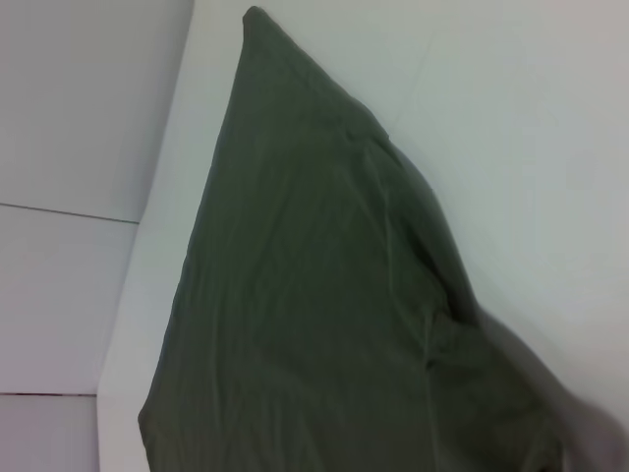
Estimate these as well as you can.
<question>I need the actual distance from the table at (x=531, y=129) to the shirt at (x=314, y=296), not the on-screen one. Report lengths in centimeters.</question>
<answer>18.5 cm</answer>
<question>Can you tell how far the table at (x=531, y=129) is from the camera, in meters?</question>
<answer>0.244 m</answer>
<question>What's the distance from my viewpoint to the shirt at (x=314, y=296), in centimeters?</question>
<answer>38.4 cm</answer>
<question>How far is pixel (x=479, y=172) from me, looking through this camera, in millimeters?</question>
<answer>269 mm</answer>
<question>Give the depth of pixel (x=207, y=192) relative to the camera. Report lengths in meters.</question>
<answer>0.645 m</answer>
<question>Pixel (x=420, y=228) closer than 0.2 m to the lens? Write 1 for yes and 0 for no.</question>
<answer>0</answer>
